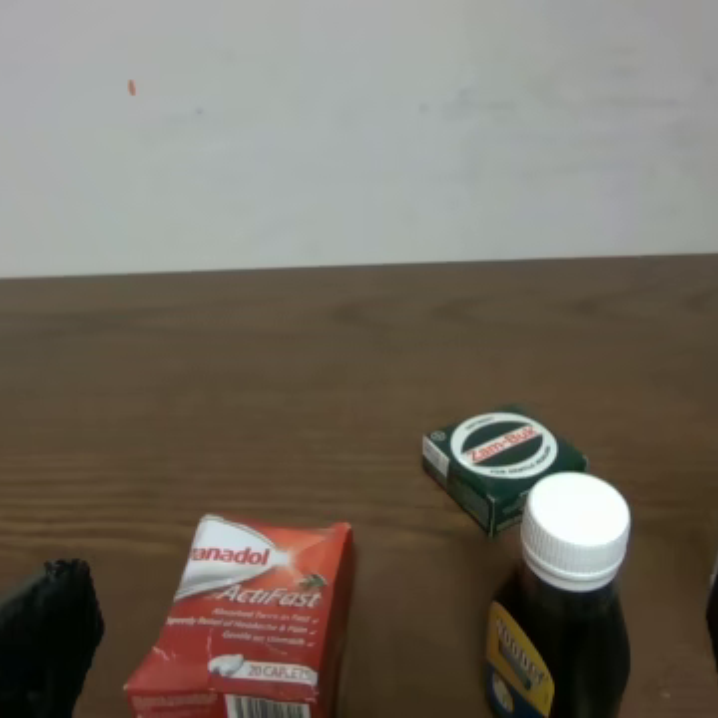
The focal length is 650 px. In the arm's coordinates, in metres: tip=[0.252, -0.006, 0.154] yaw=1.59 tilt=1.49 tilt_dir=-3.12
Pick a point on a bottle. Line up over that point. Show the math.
Bottle: at (557, 651)
Where the gripper would land: below the picture
Gap right in the picture ≈ 0.052 m
Gap up in the picture ≈ 0.060 m
Picture right, in the arm's axes = (cos(yaw), sin(yaw)) = (cos(1.59), sin(1.59)) = (-0.019, 1.000)
Picture up, in the arm's axes = (-sin(yaw), cos(yaw)) = (-1.000, -0.019)
Move = gap right × picture right + gap up × picture up = 0.052 × (-0.019, 1.000) + 0.060 × (-1.000, -0.019) = (-0.061, 0.051) m
Target = tip + move = (0.252, -0.006) + (-0.061, 0.051) = (0.191, 0.045) m
Distance to move = √((-0.061)² + 0.051²) = 0.080 m
Lined up already (within 0.02 m)? 0.080 ≥ 0.02, so no
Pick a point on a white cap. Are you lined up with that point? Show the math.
White cap: at (575, 527)
Where the gripper would land: below the picture
Gap right in the picture ≈ 0.053 m
Gap up in the picture ≈ 0.067 m
Picture right, in the arm's axes = (cos(yaw), sin(yaw)) = (cos(1.59), sin(1.59)) = (-0.019, 1.000)
Picture up, in the arm's axes = (-sin(yaw), cos(yaw)) = (-1.000, -0.019)
Move = gap right × picture right + gap up × picture up = 0.053 × (-0.019, 1.000) + 0.067 × (-1.000, -0.019) = (-0.068, 0.052) m
Target = tip + move = (0.252, -0.006) + (-0.068, 0.052) = (0.184, 0.046) m
Distance to move = √((-0.068)² + 0.052²) = 0.086 m
Lined up (within 0.02 m)? 0.086 ≥ 0.02, so no
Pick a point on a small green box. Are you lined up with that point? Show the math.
Small green box: at (491, 451)
Where the gripper would land: below the picture
Gap right in the picture ≈ 0.054 m
Gap up in the picture ≈ 0.206 m
Picture right, in the arm's axes = (cos(yaw), sin(yaw)) = (cos(1.59), sin(1.59)) = (-0.019, 1.000)
Picture up, in the arm's axes = (-sin(yaw), cos(yaw)) = (-1.000, -0.019)
Move = gap right × picture right + gap up × picture up = 0.054 × (-0.019, 1.000) + 0.206 × (-1.000, -0.019) = (-0.207, 0.050) m
Target = tip + move = (0.252, -0.006) + (-0.207, 0.050) = (0.045, 0.044) m
Distance to move = √((-0.207)² + 0.050²) = 0.213 m
Lined up (within 0.02 m)? 0.213 ≥ 0.02, so no
